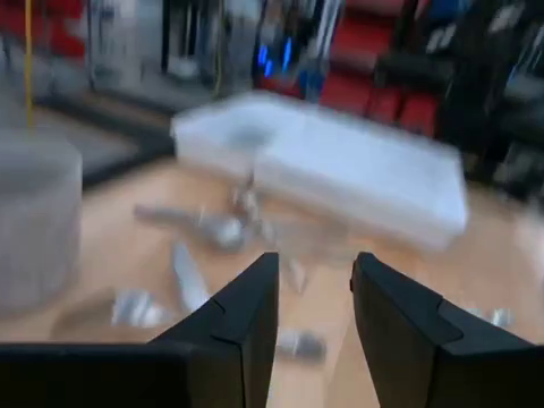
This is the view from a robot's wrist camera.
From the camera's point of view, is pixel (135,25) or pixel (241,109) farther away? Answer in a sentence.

It's pixel (135,25).

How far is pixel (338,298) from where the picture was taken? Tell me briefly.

Roughly 0.33 metres from the viewpoint.

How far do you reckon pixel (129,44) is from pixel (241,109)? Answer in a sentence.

My estimate is 4.12 metres.

